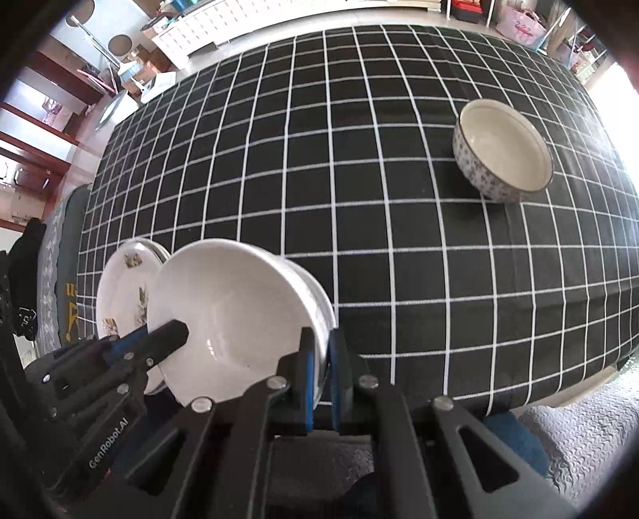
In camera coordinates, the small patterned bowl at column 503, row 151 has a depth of 6.0 inches.
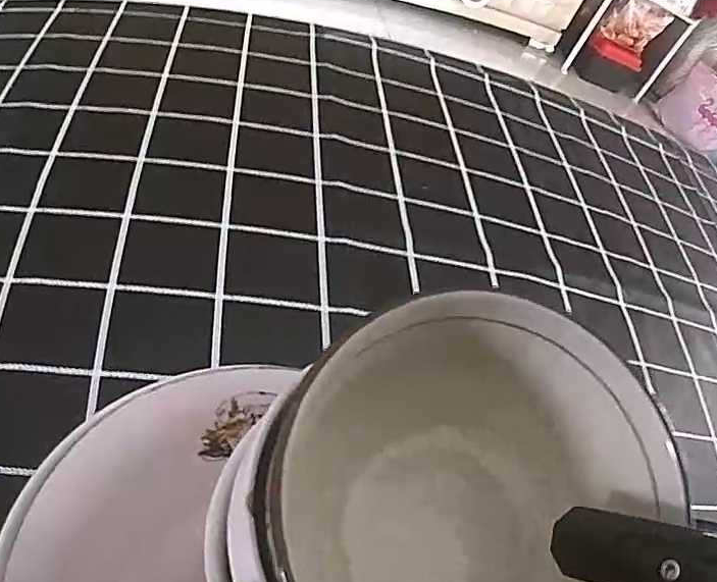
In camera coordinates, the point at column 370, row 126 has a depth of 14.8 inches.
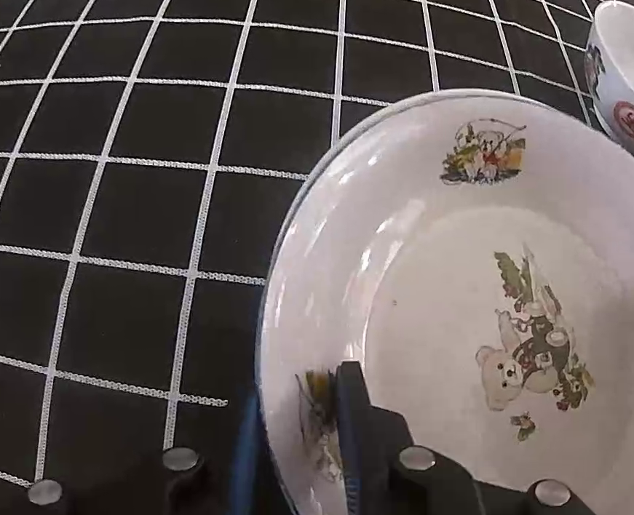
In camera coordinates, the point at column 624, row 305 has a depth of 6.1 inches.
